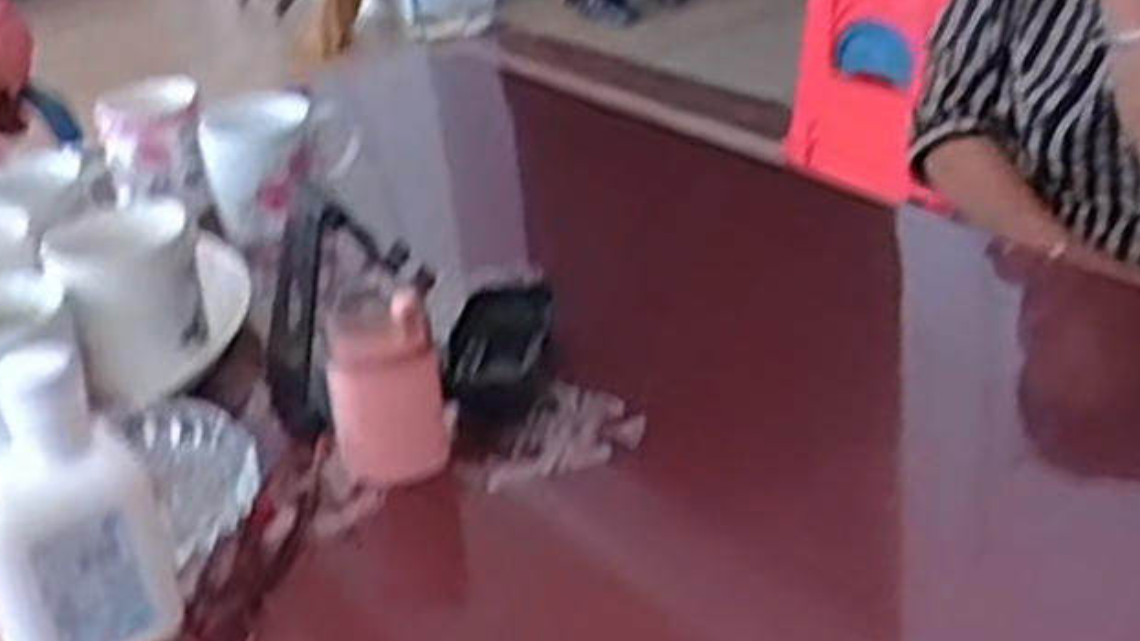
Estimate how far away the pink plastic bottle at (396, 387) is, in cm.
69.7
